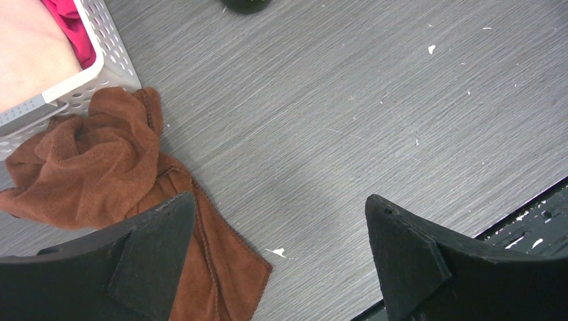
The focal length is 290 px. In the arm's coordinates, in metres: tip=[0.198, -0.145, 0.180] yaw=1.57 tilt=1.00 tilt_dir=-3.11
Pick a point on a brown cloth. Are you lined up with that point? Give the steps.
Brown cloth: pixel (93, 173)
Where the gripper would land, going straight down: (290, 198)
Gap right in the picture: about -0.179 m
Gap up in the picture: about 0.023 m
Picture right, in the arm's axes = (cos(yaw), sin(yaw)) = (cos(1.57), sin(1.57)) = (0.001, 1.000)
Picture up, in the arm's axes = (-sin(yaw), cos(yaw)) = (-1.000, 0.001)
Move = gap right * picture right + gap up * picture up = -0.179 * (0.001, 1.000) + 0.023 * (-1.000, 0.001) = (-0.023, -0.179) m
New position = tip + move = (0.198, -0.145) + (-0.023, -0.179) = (0.175, -0.324) m
Distance to move = sqrt((-0.023)^2 + (-0.179)^2) = 0.180 m
Lined up (within 0.02 m)? 0.180 >= 0.02, so no
